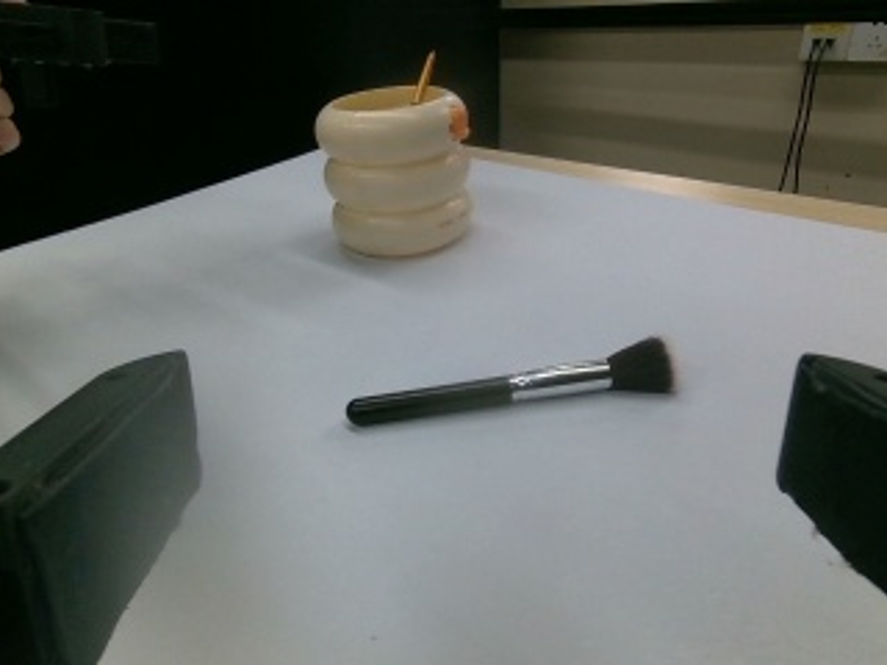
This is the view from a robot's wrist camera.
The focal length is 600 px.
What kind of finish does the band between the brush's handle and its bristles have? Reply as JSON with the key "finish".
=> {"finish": "shiny metallic"}
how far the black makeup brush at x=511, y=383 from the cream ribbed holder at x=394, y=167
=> 0.180 m
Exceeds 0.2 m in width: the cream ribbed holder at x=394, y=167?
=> no
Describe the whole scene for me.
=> A makeup brush lies on a pale tabletop between two dark gripper jaws, with a rounded, stacked-ring container behind it. In the background there is a dark area on the left, and a beige wall with a socket and hanging black cables on the right.
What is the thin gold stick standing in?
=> A cream, ribbed holder
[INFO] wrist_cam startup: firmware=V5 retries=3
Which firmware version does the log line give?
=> The log line gives firmware version V5.
